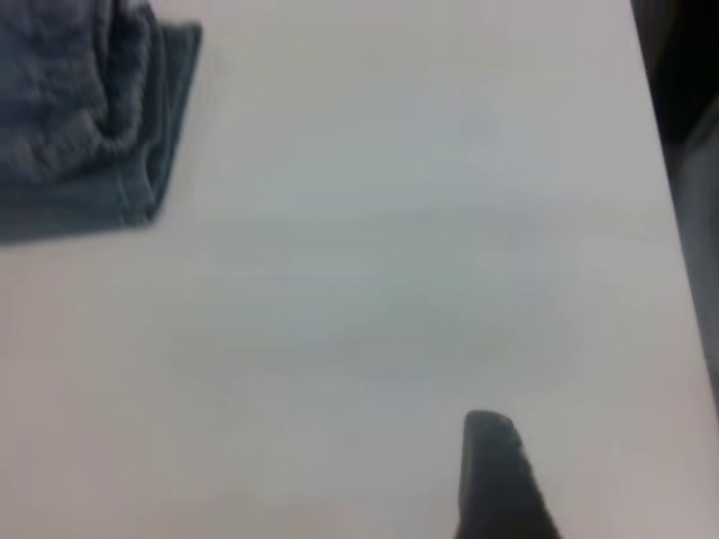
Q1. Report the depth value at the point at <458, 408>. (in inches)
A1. approx. 16.3 in

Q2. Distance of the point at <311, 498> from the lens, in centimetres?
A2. approx. 39.2 cm

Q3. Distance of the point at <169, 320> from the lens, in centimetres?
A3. approx. 44.7 cm

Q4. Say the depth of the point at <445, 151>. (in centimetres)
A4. approx. 49.0 cm

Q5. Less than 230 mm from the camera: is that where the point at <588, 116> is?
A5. nope

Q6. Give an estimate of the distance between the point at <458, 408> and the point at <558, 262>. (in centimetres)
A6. approx. 11.9 cm

